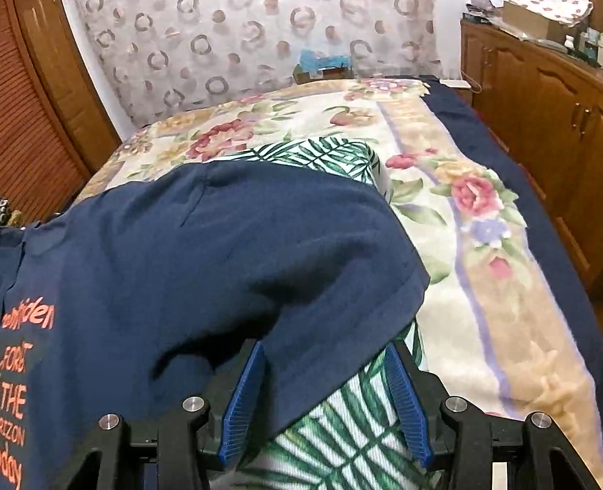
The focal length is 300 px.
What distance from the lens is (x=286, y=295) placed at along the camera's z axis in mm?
147

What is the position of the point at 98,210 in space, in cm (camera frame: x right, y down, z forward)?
(-23.0, -4.4, 28.9)

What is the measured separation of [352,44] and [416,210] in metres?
1.48

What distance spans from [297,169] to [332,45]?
1745 millimetres

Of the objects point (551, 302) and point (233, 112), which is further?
point (233, 112)

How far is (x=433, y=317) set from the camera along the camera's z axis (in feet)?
1.31

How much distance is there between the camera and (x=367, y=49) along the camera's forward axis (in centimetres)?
151.2

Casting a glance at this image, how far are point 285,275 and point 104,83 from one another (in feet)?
7.83

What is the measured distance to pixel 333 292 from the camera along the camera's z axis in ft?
0.47

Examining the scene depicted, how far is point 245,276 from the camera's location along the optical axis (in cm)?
15.6

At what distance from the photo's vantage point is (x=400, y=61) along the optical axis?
5.013ft

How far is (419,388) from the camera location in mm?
78

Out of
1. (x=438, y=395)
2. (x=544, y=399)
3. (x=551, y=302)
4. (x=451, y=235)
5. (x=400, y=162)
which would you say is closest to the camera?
(x=438, y=395)

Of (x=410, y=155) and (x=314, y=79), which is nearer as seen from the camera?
(x=410, y=155)

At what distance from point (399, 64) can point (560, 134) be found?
1061 mm

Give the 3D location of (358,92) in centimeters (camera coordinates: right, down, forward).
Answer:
(20.3, -58.6, 104.7)

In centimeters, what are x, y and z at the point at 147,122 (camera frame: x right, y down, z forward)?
(-113.5, -91.7, 191.6)

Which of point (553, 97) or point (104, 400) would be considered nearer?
point (104, 400)

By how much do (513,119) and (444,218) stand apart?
112.5 cm

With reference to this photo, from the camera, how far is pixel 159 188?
0.848 feet

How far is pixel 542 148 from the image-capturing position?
3.142 ft

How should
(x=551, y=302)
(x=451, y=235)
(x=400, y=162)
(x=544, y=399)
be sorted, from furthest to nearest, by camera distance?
(x=400, y=162)
(x=451, y=235)
(x=551, y=302)
(x=544, y=399)

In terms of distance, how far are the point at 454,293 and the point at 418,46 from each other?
5.533ft
